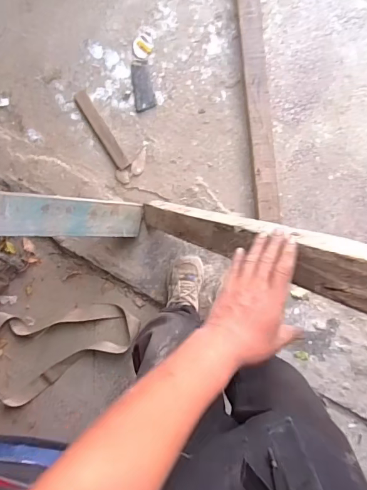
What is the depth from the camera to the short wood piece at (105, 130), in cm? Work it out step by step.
Edge pixels: (76, 92), (126, 170)
Actual size across the view ≈ 27.9 cm
Size in pixels = sqrt((126 - 76)^2 + (170 - 92)^2) = 93 px
Focal length ≈ 410 px
Distance from the camera = focal length * actual size / size in pixels = 410 * 27.9 / 93 = 123.0 cm
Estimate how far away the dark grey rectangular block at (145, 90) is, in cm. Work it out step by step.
Edge pixels: (137, 62), (146, 111)
Actual size across the view ≈ 15.0 cm
Size in pixels = sqrt((146 - 137)^2 + (111 - 62)^2) = 50 px
Distance from the camera = focal length * actual size / size in pixels = 410 * 15.0 / 50 = 123.0 cm
